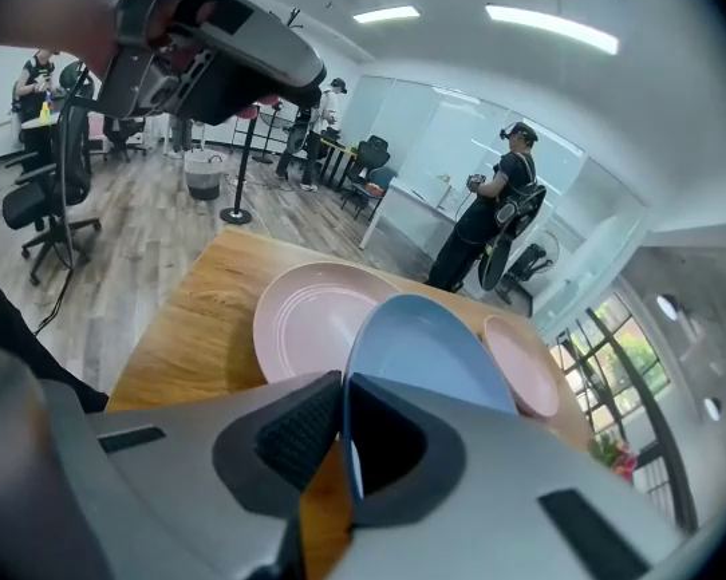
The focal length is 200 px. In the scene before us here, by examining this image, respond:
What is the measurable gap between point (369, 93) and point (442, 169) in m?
2.447

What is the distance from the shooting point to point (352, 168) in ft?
9.614

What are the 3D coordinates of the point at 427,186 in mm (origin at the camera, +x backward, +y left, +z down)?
(-1776, -638, -981)

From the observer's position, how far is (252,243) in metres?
0.312

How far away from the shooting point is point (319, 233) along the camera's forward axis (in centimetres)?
201.7

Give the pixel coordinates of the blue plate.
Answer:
[430,354]

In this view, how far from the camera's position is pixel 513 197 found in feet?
3.695

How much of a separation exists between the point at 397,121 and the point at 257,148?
2789mm

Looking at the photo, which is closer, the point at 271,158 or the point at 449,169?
the point at 449,169

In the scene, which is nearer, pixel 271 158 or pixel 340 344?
pixel 340 344

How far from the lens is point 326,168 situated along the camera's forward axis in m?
3.540

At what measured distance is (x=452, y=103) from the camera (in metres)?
2.173

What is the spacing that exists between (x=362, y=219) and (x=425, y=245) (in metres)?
1.033

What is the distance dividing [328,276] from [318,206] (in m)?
2.522

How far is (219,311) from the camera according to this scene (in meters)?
0.203

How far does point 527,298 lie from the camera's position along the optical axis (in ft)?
13.941

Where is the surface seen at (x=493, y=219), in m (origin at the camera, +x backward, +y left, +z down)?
(-1.271, -0.937, -0.491)

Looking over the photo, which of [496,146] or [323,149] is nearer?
[496,146]

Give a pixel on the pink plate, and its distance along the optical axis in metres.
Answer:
(311, 324), 0.247 metres
